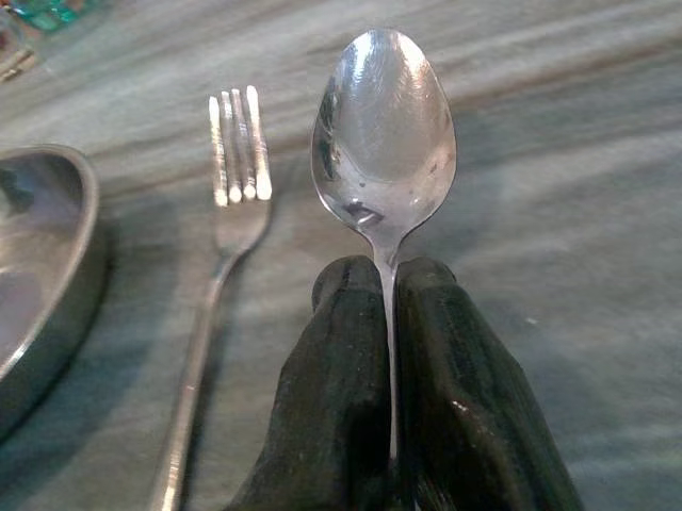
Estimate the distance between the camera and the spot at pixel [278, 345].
10.8 cm

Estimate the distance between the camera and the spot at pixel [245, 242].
13.3 cm

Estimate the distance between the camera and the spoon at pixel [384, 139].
11.9 cm

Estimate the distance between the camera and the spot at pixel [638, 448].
7.5 cm

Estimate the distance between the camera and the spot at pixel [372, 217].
11.8 cm

